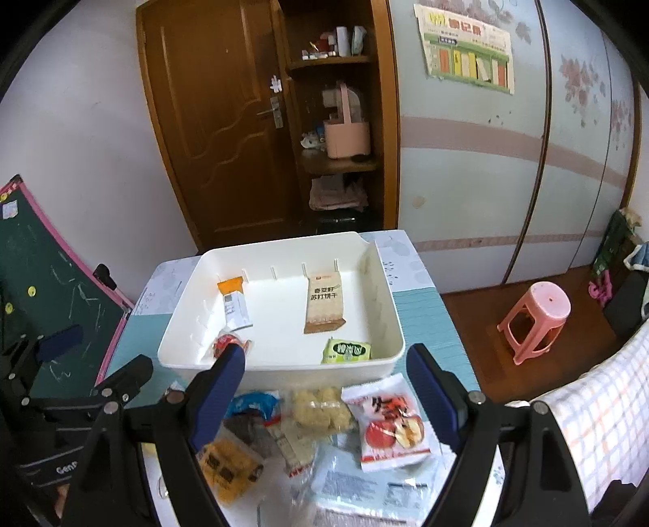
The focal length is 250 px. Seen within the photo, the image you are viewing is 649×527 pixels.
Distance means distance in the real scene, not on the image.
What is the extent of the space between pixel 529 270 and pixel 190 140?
7.359 ft

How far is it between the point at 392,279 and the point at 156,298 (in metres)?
0.523

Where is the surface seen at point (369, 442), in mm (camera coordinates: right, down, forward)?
(45, 164, 207)

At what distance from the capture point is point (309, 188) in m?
1.449

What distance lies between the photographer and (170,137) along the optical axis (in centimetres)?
114.5

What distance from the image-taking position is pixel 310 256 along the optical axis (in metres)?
0.442

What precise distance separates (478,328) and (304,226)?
1.256 meters

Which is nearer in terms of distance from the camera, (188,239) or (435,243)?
(435,243)

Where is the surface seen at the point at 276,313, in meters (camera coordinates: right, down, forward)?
(-0.083, 0.059, 0.418)

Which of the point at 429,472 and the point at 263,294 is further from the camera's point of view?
the point at 263,294

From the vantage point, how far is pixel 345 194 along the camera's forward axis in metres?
1.177

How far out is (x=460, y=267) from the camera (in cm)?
112.4

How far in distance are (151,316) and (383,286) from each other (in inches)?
18.74

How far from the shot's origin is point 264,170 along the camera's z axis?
1377 mm

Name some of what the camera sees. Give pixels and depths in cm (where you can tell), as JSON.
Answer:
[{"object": "tan cracker pack", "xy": [324, 302], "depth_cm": 40.2}, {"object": "green pack", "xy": [347, 350], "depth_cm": 32.7}, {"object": "red-and-white pack", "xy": [389, 417], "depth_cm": 22.5}, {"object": "pink stool", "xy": [535, 320]}, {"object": "white bin", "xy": [283, 371], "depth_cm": 25.2}]

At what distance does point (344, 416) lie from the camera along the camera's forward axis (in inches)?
9.78

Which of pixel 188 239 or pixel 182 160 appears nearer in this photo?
pixel 182 160

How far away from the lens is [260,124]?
118.1 centimetres
